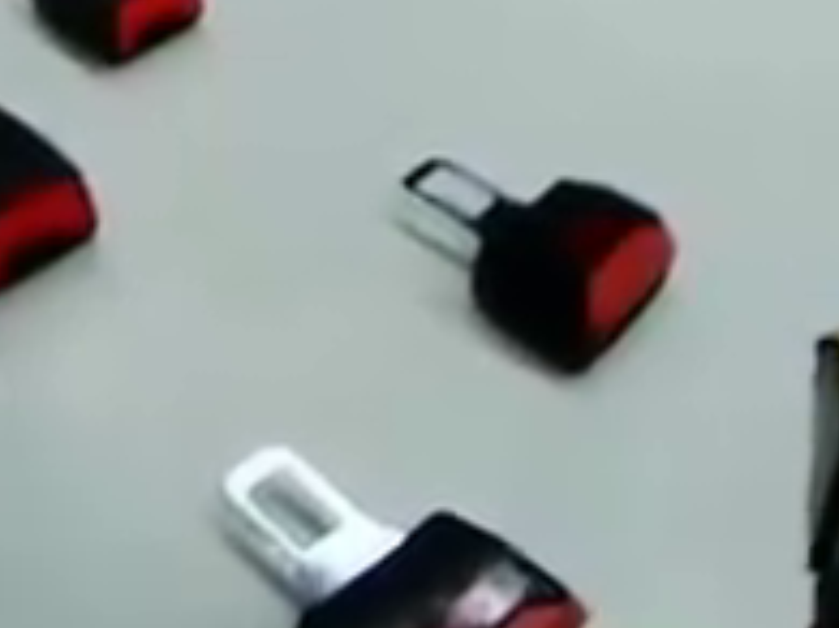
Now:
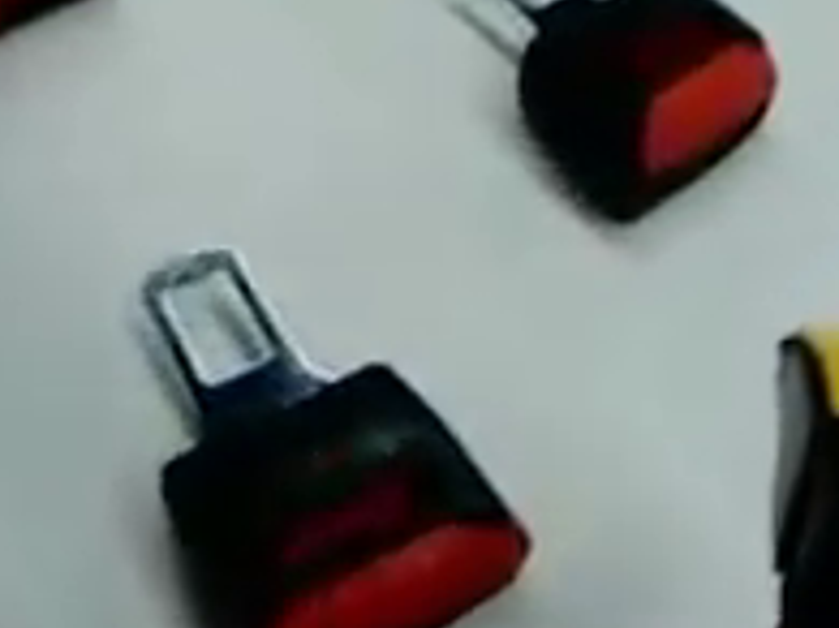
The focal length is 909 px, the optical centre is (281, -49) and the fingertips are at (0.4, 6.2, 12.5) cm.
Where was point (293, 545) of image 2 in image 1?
out of view
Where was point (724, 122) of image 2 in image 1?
[642, 287]
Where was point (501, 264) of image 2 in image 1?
[489, 423]
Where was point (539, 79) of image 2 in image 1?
[489, 275]
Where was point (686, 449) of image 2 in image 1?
[670, 536]
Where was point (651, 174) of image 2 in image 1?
[595, 334]
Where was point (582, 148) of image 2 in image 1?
[534, 322]
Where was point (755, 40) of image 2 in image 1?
[654, 220]
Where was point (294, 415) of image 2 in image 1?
[391, 558]
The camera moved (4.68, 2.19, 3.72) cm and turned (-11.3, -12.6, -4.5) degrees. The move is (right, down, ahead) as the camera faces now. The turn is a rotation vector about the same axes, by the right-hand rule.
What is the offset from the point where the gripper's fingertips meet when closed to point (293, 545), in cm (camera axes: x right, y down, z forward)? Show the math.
Match in image 1: out of view, so can't triangulate
Estimated depth ≈ 11.1 cm
Right of the camera ≈ 0.2 cm
Down from the camera ≈ 8.6 cm
From the fingertips = (right, down, depth) − fingertips = (0.2, 8.6, 11.1) − (0.4, 6.2, 12.5) = (-0.2, 2.4, -1.4) cm
Would the fingertips close on that exact spot? no
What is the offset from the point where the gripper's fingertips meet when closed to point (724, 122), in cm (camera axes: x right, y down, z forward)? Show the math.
Match in image 1: (642, 287)
Lens distortion: significant, but it mostly cancels in the depth
Corrected for the turn = (642, 287) rotated by (11.3, 12.6, 4.5) degrees = (846, 157)
Parallax in x = 846 − 724 = 122 px
Pixels from centre = 846 − 281 = 565 px
Depth = (focal length × move right − pixels from centre × move ahead) ÷ parallax = (909 × 4.68 − 565 × 3.72) ÷ 122 = (4254.12 − 2101.8) ÷ 122 = 2152.32 ÷ 122 = 17.6 cm
Right of the camera ≈ 9.5 cm
Down from the camera ≈ 3.7 cm
From the fingertips = (right, down, depth) − fingertips = (9.5, 3.7, 17.6) − (0.4, 6.2, 12.5) = (9.1, -2.5, 5.1) cm
Would the fingertips close on that exact spot? no
